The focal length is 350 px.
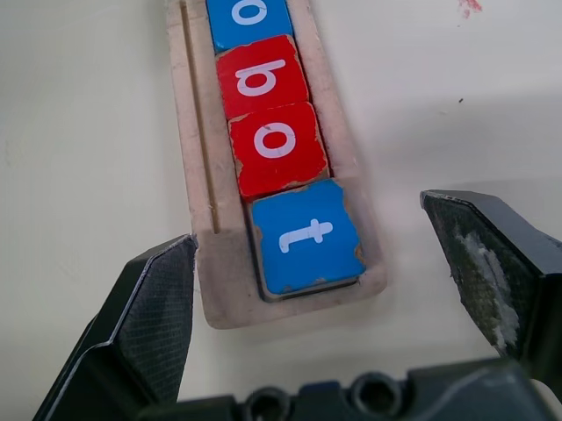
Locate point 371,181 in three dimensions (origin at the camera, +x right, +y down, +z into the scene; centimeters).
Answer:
(3.0, -0.9, 11.1)

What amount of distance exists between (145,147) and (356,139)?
0.239 ft

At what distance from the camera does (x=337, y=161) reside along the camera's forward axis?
0.364ft

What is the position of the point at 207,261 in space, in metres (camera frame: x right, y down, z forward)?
(-0.021, 0.015, 0.104)

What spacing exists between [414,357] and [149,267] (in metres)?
0.075

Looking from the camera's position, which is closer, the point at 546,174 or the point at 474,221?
the point at 474,221

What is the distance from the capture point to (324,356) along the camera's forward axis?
9.8 centimetres

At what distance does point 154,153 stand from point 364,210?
0.074 metres

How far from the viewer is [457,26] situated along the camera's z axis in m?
0.131

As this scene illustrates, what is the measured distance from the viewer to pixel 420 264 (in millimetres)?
103

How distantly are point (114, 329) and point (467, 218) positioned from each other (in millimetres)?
77

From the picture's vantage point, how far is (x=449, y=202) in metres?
0.085

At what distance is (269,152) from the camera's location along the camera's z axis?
0.354 ft

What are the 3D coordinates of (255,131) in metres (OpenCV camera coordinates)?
(-0.007, -0.025, 0.110)

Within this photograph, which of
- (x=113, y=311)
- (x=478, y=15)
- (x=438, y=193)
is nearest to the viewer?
(x=113, y=311)

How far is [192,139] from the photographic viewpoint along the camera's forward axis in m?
0.117

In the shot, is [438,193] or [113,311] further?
[438,193]

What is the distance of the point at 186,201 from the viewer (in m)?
0.117

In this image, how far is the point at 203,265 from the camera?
10.3 centimetres

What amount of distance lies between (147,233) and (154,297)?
4.2cm

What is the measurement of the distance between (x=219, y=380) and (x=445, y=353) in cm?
6.4

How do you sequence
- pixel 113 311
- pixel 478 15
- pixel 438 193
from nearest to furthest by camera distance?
pixel 113 311, pixel 438 193, pixel 478 15

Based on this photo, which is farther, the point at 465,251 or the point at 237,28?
the point at 237,28
